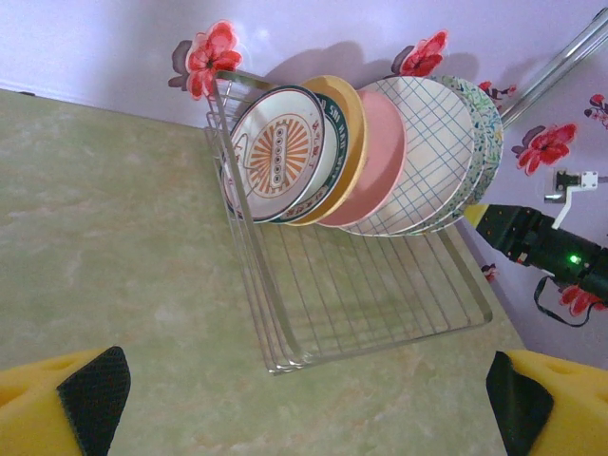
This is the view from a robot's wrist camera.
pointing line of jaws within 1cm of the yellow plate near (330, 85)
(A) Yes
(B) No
B
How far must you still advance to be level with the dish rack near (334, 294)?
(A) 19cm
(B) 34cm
B
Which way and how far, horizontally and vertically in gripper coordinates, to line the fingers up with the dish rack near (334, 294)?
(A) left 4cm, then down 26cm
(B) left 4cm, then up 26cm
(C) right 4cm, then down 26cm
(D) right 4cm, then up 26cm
C
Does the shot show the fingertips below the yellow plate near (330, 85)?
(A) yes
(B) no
A
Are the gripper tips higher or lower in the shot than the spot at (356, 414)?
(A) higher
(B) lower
A
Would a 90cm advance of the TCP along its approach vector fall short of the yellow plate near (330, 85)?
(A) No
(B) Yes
A
